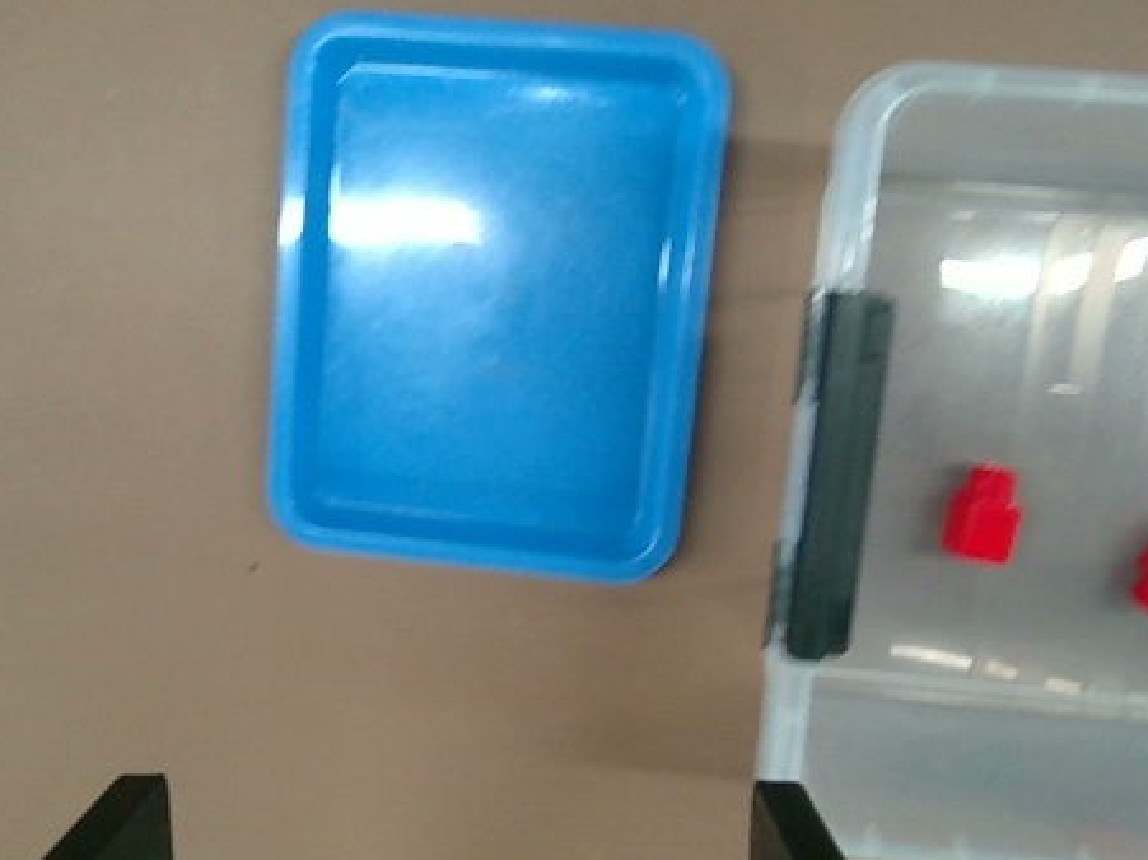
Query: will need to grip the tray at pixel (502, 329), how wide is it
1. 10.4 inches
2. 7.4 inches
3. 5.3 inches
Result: 1.
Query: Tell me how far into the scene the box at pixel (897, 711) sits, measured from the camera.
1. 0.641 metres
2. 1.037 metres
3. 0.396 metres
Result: 1.
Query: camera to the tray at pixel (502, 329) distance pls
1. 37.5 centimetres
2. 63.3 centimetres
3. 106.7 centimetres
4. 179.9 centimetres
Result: 2.
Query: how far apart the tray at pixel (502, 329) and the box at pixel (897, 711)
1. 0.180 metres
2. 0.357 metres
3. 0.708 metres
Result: 2.
